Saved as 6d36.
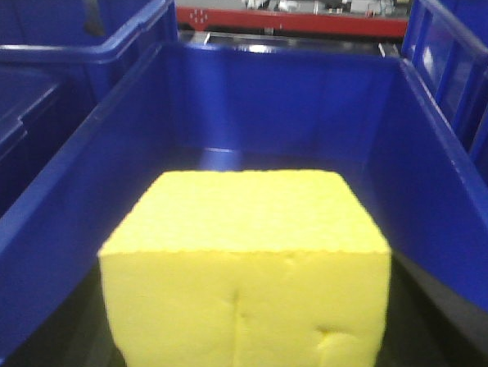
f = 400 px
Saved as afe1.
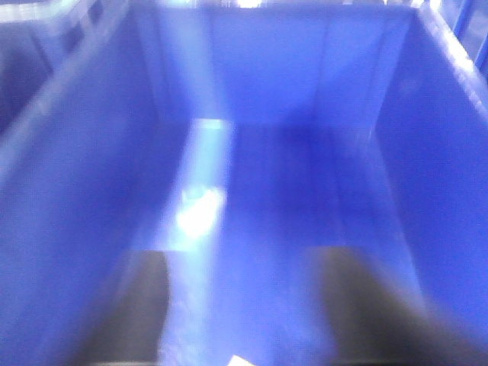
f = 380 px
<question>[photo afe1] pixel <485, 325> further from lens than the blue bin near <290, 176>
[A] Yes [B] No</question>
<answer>B</answer>
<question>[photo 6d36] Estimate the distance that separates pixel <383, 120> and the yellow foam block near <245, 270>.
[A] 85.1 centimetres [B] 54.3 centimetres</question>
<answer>B</answer>
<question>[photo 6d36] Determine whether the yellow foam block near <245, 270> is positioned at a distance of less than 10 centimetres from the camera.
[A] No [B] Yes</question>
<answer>B</answer>
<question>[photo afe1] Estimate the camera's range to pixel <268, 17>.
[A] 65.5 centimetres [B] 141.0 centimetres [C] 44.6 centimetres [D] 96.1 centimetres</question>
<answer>C</answer>
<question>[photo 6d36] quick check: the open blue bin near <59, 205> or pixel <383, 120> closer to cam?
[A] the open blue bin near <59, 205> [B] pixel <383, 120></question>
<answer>A</answer>
